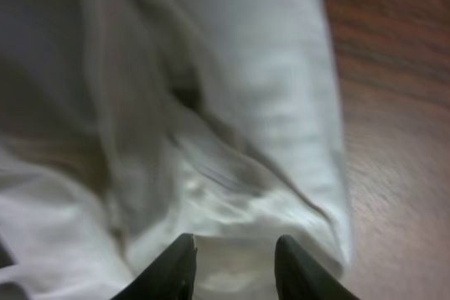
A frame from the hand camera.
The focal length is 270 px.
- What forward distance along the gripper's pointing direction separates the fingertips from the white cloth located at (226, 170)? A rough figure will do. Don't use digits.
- five centimetres
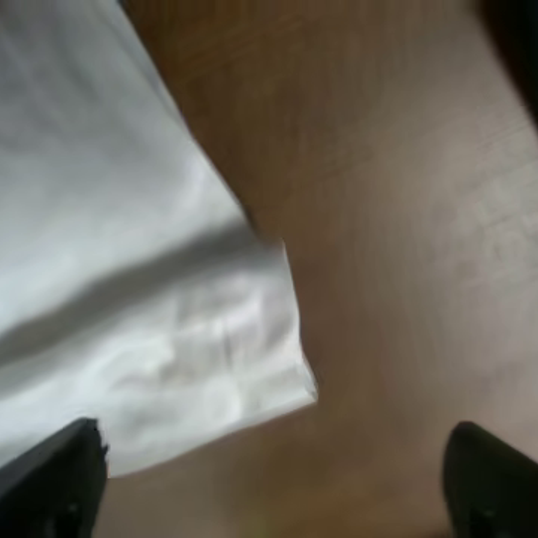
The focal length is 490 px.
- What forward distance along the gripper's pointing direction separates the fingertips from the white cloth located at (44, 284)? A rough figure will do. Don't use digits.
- eight centimetres
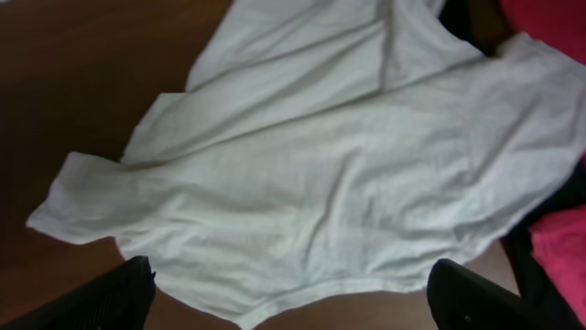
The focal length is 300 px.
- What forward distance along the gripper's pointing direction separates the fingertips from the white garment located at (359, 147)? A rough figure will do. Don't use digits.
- twenty-nine centimetres
